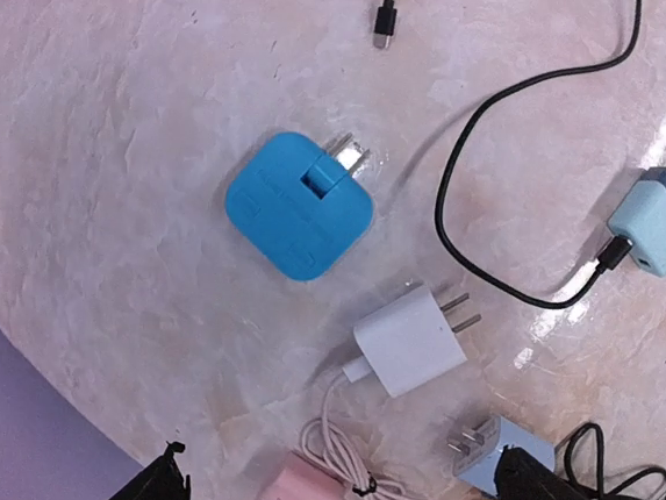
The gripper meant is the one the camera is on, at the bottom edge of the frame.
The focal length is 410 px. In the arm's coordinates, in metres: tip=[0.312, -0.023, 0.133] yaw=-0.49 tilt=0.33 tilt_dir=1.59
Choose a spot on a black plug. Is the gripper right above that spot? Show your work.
Black plug: at (386, 12)
Spot straight below the gripper: (372, 346)
Gap right in the image: about 0.009 m
Gap up in the image: about 0.166 m
Image right, in the arm's axes = (cos(yaw), sin(yaw)) = (cos(-0.49), sin(-0.49)) = (0.882, -0.471)
Image up, in the arm's axes = (-sin(yaw), cos(yaw)) = (0.471, 0.882)
Move = gap right * image right + gap up * image up = 0.009 * (0.882, -0.471) + 0.166 * (0.471, 0.882) = (0.086, 0.142) m
Goal = tip + move = (0.312, -0.023) + (0.086, 0.142) = (0.398, 0.119) m
Distance to move = sqrt(0.086^2 + 0.142^2) = 0.166 m
Lined up (within 0.02 m)? 0.166 >= 0.02, so no
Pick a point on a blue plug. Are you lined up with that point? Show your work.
Blue plug: at (660, 215)
Spot straight below the gripper: (372, 346)
Gap right in the image: about 0.147 m
Gap up in the image: about 0.065 m
Image right, in the arm's axes = (cos(yaw), sin(yaw)) = (cos(-0.49), sin(-0.49)) = (0.882, -0.471)
Image up, in the arm's axes = (-sin(yaw), cos(yaw)) = (0.471, 0.882)
Move = gap right * image right + gap up * image up = 0.147 * (0.882, -0.471) + 0.065 * (0.471, 0.882) = (0.160, -0.012) m
Goal = tip + move = (0.312, -0.023) + (0.160, -0.012) = (0.472, -0.035) m
Distance to move = sqrt(0.160^2 + (-0.012)^2) = 0.160 m
Lined up (within 0.02 m)? 0.160 >= 0.02, so no
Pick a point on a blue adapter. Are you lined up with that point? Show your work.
Blue adapter: at (295, 202)
Spot straight below the gripper: (372, 346)
Gap right in the image: about -0.038 m
Gap up in the image: about 0.068 m
Image right, in the arm's axes = (cos(yaw), sin(yaw)) = (cos(-0.49), sin(-0.49)) = (0.882, -0.471)
Image up, in the arm's axes = (-sin(yaw), cos(yaw)) = (0.471, 0.882)
Move = gap right * image right + gap up * image up = -0.038 * (0.882, -0.471) + 0.068 * (0.471, 0.882) = (-0.001, 0.078) m
Goal = tip + move = (0.312, -0.023) + (-0.001, 0.078) = (0.311, 0.055) m
Distance to move = sqrt((-0.001)^2 + 0.078^2) = 0.078 m
Lined up (within 0.02 m)? 0.078 >= 0.02, so no
